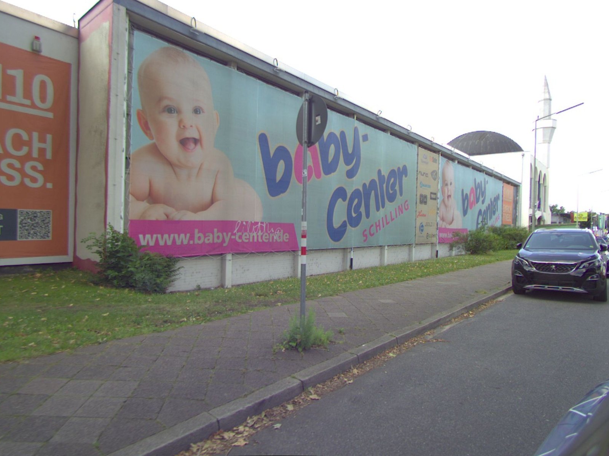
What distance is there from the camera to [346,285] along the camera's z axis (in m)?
9.13

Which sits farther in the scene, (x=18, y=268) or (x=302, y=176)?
(x=302, y=176)

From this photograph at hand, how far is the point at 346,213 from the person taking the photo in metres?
17.8

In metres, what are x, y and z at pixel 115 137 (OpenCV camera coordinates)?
(-4.70, -2.17, 9.07)

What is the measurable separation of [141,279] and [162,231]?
2.54 metres

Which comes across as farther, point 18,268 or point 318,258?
point 318,258

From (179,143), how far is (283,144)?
4.56 meters

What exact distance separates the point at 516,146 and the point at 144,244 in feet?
207

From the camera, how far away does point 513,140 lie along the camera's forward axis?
199 feet

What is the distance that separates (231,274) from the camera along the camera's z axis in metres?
12.5

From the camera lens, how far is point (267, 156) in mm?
13597

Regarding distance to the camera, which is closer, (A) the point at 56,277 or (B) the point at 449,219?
(A) the point at 56,277

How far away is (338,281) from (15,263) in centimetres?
843

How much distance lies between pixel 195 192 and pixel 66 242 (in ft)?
12.6

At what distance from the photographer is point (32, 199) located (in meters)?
9.60

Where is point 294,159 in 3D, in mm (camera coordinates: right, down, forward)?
(-421, -2584, 14814)

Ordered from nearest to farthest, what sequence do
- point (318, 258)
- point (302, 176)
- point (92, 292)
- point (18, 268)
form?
point (92, 292), point (18, 268), point (302, 176), point (318, 258)

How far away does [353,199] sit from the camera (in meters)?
18.1

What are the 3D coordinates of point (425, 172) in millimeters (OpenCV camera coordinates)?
(7710, -3443, 24867)

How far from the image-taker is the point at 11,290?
7.19 metres

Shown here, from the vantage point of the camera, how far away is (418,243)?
25112mm

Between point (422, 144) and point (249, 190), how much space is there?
15505 millimetres

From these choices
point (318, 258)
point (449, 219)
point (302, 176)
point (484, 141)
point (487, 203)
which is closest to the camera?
point (302, 176)
